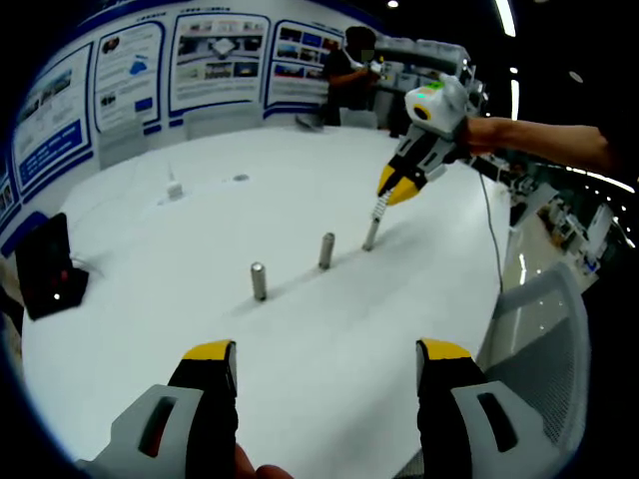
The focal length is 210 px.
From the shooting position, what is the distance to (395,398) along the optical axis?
0.563 feet

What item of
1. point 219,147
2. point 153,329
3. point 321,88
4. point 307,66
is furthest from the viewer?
point 321,88

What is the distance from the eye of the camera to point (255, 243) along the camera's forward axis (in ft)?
1.04

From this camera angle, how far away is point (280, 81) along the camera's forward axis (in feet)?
5.75

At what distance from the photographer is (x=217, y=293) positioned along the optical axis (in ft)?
0.79

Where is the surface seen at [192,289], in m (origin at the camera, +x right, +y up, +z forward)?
(-0.171, -0.059, 0.235)

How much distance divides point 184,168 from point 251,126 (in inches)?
23.25

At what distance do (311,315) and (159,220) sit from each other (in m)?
0.35

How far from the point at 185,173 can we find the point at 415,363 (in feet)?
2.20

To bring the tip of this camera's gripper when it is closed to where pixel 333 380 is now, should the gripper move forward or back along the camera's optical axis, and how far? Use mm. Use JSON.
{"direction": "forward", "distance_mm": 69}

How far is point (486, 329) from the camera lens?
0.797 feet

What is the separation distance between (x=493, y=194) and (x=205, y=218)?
1.29m

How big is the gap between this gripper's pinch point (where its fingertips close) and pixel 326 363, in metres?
0.11

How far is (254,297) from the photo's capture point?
9.74 inches

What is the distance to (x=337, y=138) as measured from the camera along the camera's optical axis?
97.3 cm

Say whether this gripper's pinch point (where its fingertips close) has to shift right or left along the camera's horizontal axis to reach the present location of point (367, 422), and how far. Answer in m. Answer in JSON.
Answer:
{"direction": "right", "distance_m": 0.041}

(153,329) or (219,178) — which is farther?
(219,178)

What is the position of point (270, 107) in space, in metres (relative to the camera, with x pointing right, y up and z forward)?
(-0.576, 1.499, 1.916)

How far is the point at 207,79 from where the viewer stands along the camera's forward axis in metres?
1.28

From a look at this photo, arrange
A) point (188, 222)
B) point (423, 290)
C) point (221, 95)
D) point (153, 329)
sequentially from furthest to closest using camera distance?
point (221, 95)
point (188, 222)
point (423, 290)
point (153, 329)

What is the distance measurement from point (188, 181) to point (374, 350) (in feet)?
1.80

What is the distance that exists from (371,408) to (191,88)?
227.3 cm

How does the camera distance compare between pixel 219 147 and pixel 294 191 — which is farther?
pixel 219 147

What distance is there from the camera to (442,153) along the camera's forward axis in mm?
226

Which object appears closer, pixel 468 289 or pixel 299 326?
pixel 299 326

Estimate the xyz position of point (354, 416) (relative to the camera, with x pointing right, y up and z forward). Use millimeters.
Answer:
(31, -168, 156)

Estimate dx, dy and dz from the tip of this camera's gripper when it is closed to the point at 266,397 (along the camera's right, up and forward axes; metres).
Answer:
(-0.058, -0.089, 0.045)
